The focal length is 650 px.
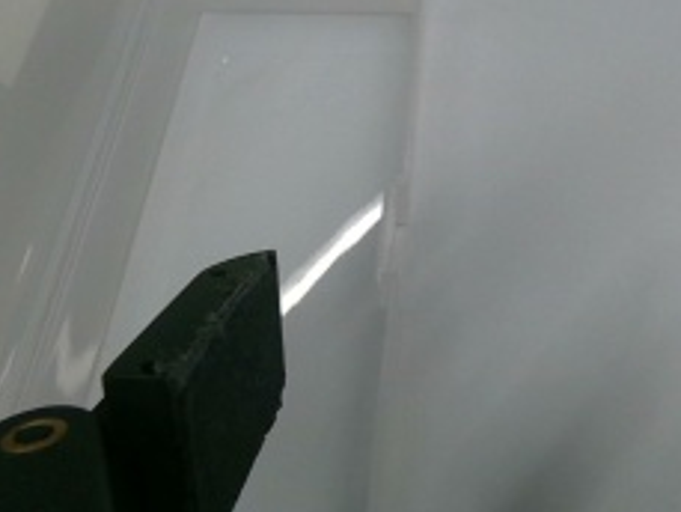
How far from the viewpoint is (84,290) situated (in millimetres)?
171

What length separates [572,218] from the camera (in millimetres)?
155

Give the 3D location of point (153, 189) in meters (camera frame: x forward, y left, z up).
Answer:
(0.181, 0.049, 0.018)

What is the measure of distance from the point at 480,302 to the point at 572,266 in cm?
2.4

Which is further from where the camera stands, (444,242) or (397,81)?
(397,81)

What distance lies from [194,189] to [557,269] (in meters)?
0.097

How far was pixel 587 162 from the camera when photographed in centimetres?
16.2

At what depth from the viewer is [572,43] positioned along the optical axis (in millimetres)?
179

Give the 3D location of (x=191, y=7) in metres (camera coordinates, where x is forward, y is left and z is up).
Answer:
(0.209, 0.045, 0.077)

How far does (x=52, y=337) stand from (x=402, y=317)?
0.085m

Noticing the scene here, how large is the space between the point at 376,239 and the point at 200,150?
0.057m

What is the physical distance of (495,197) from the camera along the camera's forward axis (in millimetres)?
162

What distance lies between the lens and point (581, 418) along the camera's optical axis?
135mm

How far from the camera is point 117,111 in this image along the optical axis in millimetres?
195

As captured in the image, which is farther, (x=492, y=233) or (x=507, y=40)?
(x=507, y=40)

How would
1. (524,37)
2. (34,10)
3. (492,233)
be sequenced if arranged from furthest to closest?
(34,10) → (524,37) → (492,233)

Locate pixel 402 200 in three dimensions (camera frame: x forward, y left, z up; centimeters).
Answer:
(16.6, -1.7, 1.4)

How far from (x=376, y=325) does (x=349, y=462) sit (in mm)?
31

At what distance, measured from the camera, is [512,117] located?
6.74 inches

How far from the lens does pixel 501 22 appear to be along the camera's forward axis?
0.613ft

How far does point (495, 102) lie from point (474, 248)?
0.046 metres

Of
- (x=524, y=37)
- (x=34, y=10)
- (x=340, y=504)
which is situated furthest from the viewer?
(x=34, y=10)
